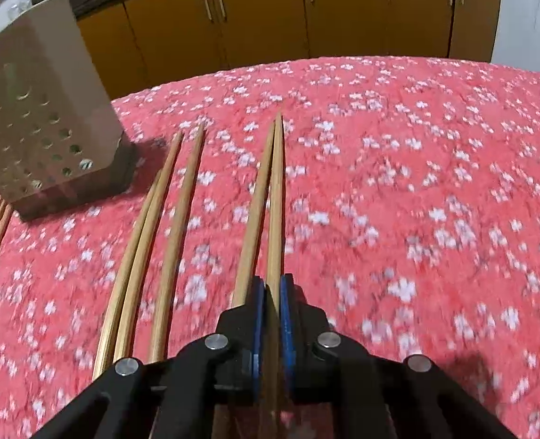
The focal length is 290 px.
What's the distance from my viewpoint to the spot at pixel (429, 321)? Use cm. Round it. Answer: 11
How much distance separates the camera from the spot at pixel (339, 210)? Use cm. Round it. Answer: 16
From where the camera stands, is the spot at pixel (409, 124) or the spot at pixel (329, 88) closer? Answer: spot at pixel (409, 124)
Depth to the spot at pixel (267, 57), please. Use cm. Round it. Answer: 119
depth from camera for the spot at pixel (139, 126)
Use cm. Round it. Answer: 24
